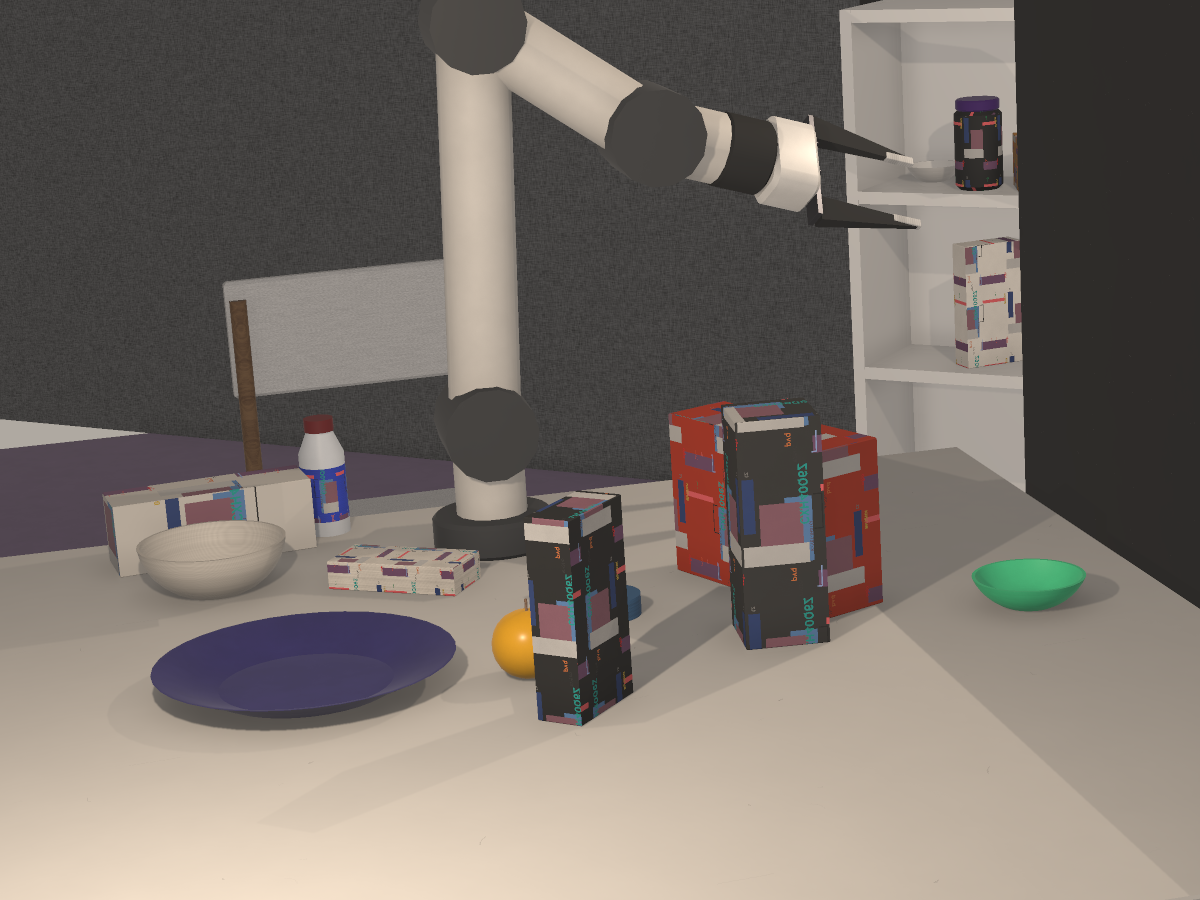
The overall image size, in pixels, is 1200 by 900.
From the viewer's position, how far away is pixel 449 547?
2506mm

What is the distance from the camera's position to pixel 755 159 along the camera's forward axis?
8.010 ft

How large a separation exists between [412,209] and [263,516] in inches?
149.24

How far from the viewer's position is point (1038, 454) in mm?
2797

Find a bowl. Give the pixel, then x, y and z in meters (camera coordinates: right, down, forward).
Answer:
(212, 544), at (-0.377, 0.092, 2.510)

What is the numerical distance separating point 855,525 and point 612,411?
3876mm

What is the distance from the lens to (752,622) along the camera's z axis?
7.156 ft

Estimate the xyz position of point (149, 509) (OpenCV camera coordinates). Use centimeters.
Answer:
(-44.0, 5.8, 251.5)

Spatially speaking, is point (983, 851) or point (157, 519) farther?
point (157, 519)

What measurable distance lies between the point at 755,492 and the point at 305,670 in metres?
0.413

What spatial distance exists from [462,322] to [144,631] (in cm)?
42.1

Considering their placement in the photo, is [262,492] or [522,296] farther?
[522,296]

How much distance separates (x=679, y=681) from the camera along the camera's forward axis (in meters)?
2.121

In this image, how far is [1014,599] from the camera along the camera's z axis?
7.281ft

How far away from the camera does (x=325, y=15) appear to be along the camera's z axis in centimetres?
628.3

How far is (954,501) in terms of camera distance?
8.519 feet

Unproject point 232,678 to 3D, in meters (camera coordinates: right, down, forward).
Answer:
(-0.312, 0.194, 2.189)

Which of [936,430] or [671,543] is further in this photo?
[936,430]
